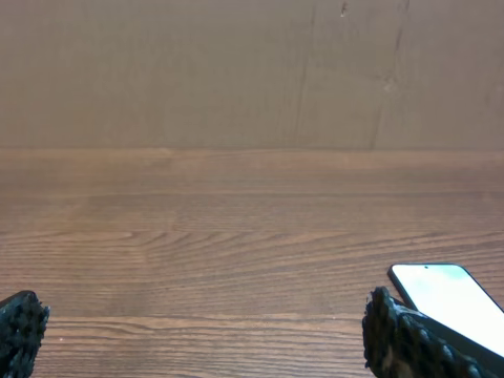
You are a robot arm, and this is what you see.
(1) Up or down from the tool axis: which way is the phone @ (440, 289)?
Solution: down
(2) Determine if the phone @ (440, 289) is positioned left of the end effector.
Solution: no
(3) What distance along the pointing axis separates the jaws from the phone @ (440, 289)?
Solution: around 0.177 metres
